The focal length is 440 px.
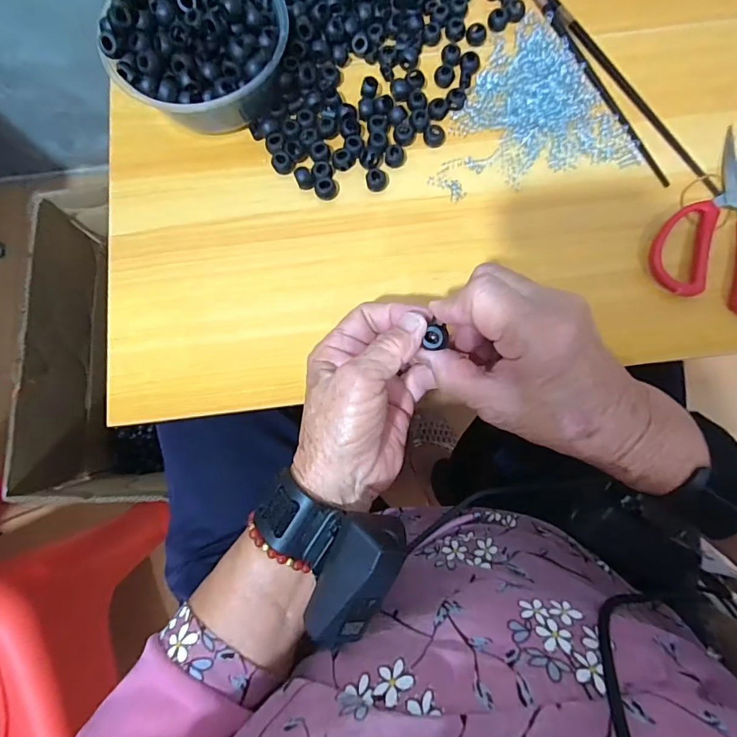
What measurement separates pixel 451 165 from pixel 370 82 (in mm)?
101

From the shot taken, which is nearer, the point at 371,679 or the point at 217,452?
the point at 371,679

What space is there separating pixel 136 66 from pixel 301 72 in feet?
0.41

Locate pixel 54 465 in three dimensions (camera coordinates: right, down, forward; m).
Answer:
(-0.445, 0.136, 0.630)

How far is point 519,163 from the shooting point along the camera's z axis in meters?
0.36

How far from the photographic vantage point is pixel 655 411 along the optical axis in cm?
24.1

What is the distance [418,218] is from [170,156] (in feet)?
0.72

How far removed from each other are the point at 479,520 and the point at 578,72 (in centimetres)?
39.3

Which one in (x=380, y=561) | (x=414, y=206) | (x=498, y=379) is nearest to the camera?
(x=380, y=561)

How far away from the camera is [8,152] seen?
0.84 meters

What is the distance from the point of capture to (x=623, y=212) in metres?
0.35

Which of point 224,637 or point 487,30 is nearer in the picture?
point 224,637

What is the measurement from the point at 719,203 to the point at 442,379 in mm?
299

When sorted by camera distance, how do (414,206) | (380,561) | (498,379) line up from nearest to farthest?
(380,561) → (498,379) → (414,206)

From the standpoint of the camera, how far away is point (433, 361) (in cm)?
26.4

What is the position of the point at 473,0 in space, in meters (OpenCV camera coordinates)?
(0.098, -0.342, 0.386)

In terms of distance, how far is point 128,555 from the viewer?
69.2 centimetres

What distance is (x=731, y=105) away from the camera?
36.3cm

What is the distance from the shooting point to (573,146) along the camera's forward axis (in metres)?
0.36

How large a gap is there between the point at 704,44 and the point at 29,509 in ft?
3.76

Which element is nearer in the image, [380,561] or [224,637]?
[380,561]

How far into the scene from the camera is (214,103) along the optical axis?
0.32 m

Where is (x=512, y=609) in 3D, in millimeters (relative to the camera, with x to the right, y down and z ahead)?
(84, 139, 263)
